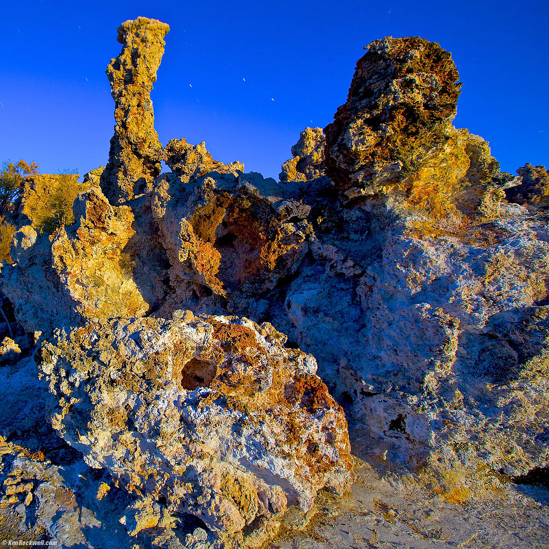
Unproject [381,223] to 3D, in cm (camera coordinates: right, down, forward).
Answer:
(174, -84, 522)

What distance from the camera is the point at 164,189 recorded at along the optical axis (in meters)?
6.28

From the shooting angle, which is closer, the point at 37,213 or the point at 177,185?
the point at 177,185

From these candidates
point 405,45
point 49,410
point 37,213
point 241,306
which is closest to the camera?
point 49,410

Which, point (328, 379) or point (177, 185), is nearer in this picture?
point (328, 379)

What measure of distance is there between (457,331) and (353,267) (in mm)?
1760

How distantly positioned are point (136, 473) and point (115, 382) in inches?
41.3

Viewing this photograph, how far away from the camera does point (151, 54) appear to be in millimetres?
7516

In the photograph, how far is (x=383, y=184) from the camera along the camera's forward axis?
4.94 m

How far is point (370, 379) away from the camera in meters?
4.46

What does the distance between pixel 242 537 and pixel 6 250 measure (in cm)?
1489

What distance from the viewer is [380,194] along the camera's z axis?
506cm

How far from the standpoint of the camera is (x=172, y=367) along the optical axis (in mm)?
3660

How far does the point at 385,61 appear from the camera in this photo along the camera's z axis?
15.6 ft

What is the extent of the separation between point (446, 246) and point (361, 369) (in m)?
2.06

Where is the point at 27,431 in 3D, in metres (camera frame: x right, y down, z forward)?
(-4.01, 2.55, 5.21)

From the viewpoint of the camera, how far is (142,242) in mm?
6746

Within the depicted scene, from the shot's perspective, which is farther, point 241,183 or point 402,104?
point 241,183

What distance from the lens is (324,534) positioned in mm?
3359

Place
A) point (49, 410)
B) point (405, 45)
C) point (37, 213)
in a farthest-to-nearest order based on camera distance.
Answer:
point (37, 213) → point (405, 45) → point (49, 410)

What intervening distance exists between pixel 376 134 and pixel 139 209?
4849 mm

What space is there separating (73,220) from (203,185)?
904cm

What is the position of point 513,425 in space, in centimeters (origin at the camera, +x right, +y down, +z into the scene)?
(298, 188, 401)
